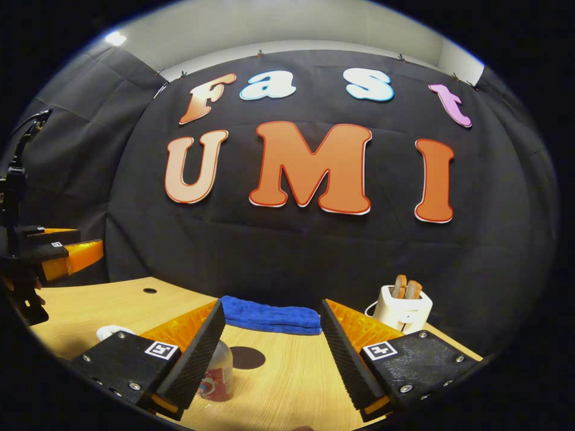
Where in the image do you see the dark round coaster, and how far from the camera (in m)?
[245, 357], 0.289 m

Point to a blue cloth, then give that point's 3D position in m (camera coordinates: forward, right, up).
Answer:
[271, 317], at (0.437, -0.038, -0.303)

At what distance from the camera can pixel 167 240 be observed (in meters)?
0.607

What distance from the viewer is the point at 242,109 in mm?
597

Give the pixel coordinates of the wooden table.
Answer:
[294, 383]

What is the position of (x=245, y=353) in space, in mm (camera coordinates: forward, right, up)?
(306, -84, -339)

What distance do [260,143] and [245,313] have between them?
56.8 centimetres

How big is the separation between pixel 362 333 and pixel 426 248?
19.30 inches

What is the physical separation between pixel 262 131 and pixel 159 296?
715 mm

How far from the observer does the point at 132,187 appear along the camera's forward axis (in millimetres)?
647

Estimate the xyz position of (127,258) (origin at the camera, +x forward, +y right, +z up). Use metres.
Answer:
(0.577, -0.663, -0.203)

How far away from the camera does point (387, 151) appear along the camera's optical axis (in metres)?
0.470

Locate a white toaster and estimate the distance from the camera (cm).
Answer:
(402, 309), 28.8 cm

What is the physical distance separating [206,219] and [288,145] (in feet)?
1.203

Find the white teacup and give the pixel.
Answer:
(112, 330)

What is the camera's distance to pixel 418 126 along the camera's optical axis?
1.473 ft

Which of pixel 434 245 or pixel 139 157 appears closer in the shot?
pixel 434 245

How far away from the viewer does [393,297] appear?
1.189 feet

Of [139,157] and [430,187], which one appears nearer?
[430,187]

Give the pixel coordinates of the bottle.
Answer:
[217,372]

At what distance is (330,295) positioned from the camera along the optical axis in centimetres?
50.9

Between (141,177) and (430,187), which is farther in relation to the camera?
(141,177)

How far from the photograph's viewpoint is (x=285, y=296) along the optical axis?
1.738 feet
